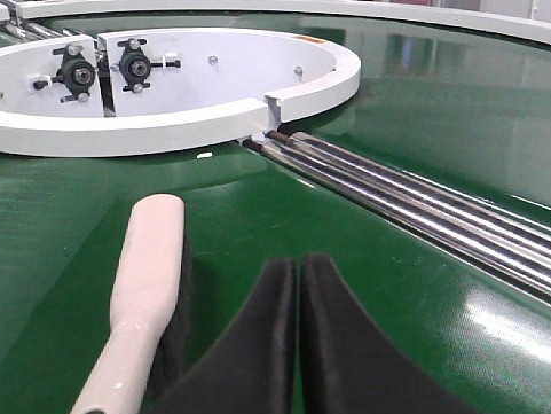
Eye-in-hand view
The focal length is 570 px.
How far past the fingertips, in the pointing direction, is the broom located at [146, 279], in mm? 177 mm.
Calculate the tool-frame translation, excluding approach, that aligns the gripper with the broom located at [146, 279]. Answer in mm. Left: 83 mm; down: 112 mm.
